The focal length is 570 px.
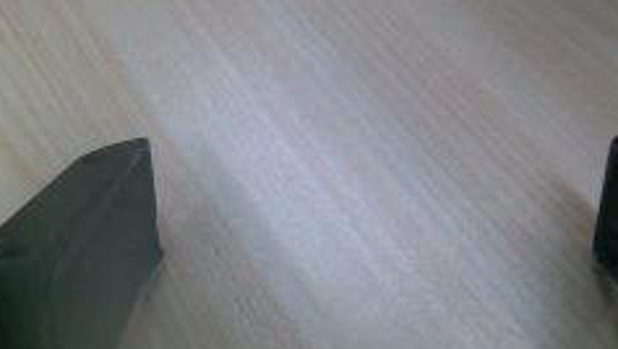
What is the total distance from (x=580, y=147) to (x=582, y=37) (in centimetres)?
2.8

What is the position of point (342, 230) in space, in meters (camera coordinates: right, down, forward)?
(0.006, 0.010, 0.106)

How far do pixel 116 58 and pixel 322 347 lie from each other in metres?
0.08

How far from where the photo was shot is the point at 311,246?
10.5 centimetres

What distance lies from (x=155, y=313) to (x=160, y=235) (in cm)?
1.4

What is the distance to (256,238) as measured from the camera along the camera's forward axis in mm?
106

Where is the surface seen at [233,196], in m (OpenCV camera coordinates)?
(-0.014, 0.004, 0.110)

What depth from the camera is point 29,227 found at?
0.219ft

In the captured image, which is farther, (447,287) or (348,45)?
(348,45)

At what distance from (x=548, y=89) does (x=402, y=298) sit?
0.179 ft

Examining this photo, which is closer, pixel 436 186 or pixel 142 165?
pixel 142 165

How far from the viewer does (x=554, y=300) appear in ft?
0.32

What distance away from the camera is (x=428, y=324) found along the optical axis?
9.9 cm

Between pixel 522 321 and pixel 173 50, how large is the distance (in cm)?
9.0

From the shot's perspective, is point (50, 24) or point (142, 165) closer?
point (142, 165)

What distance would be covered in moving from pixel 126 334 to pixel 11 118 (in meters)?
0.05

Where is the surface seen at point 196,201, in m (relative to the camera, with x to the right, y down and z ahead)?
(-0.021, 0.005, 0.110)

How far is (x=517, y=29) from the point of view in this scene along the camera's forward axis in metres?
0.12

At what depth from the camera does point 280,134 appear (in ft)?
0.38

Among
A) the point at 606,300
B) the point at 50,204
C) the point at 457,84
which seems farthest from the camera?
the point at 457,84

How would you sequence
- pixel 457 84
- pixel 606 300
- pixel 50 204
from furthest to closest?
pixel 457 84 → pixel 606 300 → pixel 50 204

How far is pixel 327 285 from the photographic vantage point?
0.335ft

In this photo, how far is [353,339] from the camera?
0.10 meters
